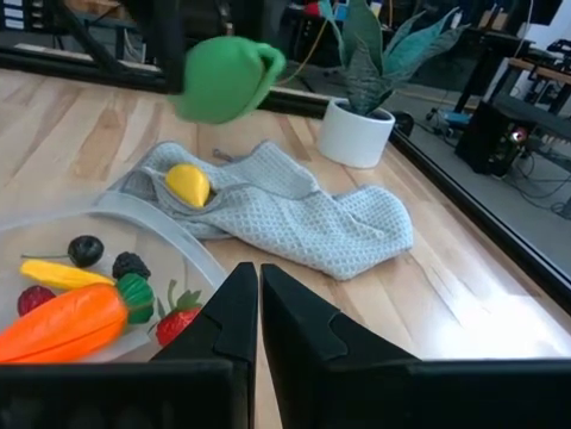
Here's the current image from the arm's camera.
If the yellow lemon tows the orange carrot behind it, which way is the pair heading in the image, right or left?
right
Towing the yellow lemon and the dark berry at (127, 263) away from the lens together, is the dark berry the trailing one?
yes
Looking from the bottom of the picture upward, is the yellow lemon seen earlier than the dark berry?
no
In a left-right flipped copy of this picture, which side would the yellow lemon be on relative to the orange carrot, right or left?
left
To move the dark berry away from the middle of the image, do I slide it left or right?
left
